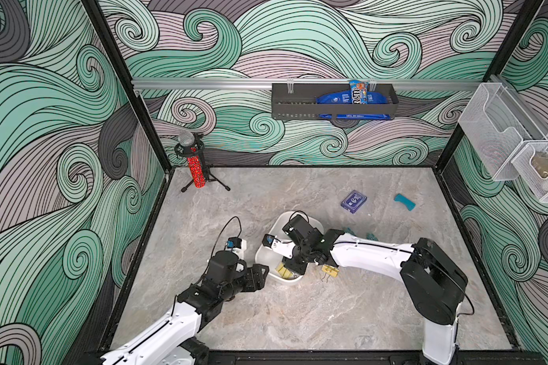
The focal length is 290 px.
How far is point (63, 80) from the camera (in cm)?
71.5
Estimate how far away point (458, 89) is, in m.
1.00
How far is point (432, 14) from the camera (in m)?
0.84
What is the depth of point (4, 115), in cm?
56.4
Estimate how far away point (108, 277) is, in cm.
88.7
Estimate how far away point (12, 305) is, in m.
0.58
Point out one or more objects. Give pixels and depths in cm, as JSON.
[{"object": "red glitter microphone", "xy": [197, 175], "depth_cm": 104.2}, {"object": "blue playing card box", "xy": [352, 202], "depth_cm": 109.0}, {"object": "black microphone tripod stand", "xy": [196, 150], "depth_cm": 95.5}, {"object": "blue package in basket", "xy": [359, 93], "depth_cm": 91.8}]
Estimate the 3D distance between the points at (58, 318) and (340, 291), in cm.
74.2
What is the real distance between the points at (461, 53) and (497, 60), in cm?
10.7
